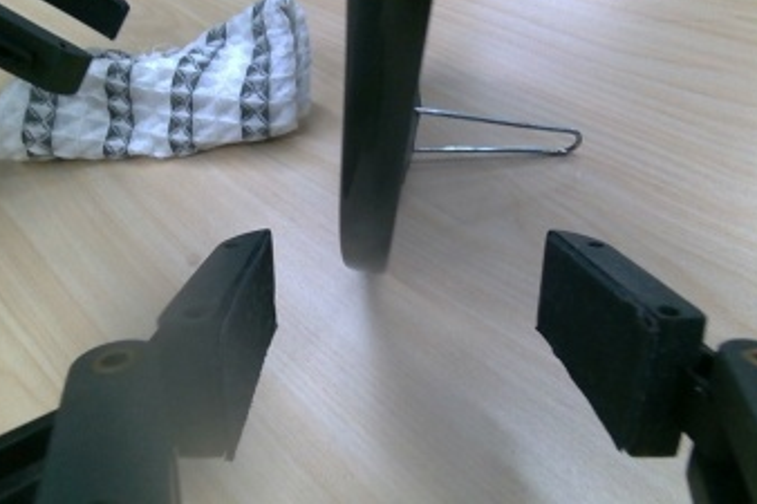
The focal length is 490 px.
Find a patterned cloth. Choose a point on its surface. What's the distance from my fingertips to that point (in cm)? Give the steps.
Where the fingertips would meet: at (405, 263), depth ≈ 11.2 cm
Patterned cloth: at (171, 104), depth ≈ 23.0 cm
Ahead = object depth - fingertip depth = 23.0 - 11.2 = 11.8 cm
Right of the fingertips ≈ -10.1 cm
Down from the fingertips ≈ -6.8 cm
Distance = √(ahead² + right² + down²) = √(11.8² + (-10.1)² + (-6.8)²) = 17.0 cm
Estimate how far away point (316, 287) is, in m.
0.182
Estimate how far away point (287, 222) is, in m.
0.203
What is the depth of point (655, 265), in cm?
17.0
